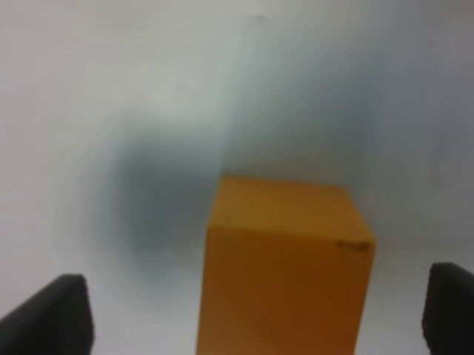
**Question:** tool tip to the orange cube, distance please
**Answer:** Right now, the orange cube is 2.0 cm from the gripper tips.

